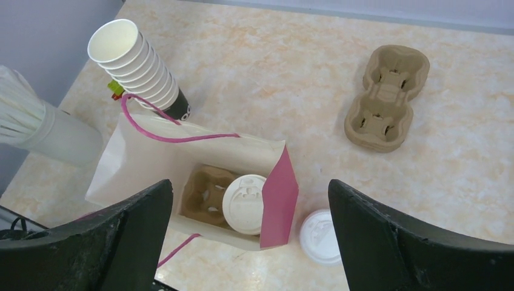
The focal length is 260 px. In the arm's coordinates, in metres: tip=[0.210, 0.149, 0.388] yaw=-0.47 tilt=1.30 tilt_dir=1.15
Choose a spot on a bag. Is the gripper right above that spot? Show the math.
Bag: at (142, 163)
Going straight down, the gripper lands at: (291, 240)
Gap right in the picture ≈ -0.189 m
Gap up in the picture ≈ 0.087 m
Picture right, in the arm's axes = (cos(yaw), sin(yaw)) = (cos(-0.47), sin(-0.47)) = (0.892, -0.453)
Picture up, in the arm's axes = (-sin(yaw), cos(yaw)) = (0.453, 0.892)
Move = gap right * picture right + gap up * picture up = -0.189 * (0.892, -0.453) + 0.087 * (0.453, 0.892) = (-0.129, 0.163) m
New position = tip + move = (0.210, 0.149) + (-0.129, 0.163) = (0.081, 0.312) m
Distance to move = sqrt((-0.129)^2 + 0.163^2) = 0.208 m
Lined up (within 0.02 m)? 0.208 >= 0.02, so no
